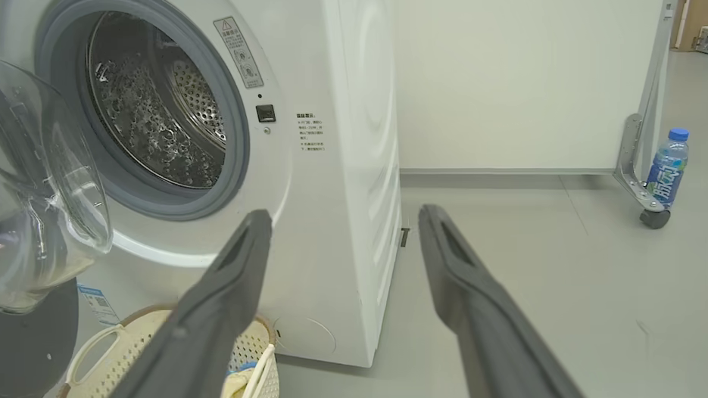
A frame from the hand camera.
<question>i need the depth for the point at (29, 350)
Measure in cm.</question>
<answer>35.6 cm</answer>
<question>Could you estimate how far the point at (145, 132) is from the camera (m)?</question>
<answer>0.663 m</answer>
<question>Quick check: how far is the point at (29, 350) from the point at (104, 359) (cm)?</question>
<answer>26.6 cm</answer>
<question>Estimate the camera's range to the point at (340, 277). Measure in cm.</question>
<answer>53.7 cm</answer>
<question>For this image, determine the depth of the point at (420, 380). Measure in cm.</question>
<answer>64.5 cm</answer>
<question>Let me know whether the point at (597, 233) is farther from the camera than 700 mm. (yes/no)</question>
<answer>Yes</answer>
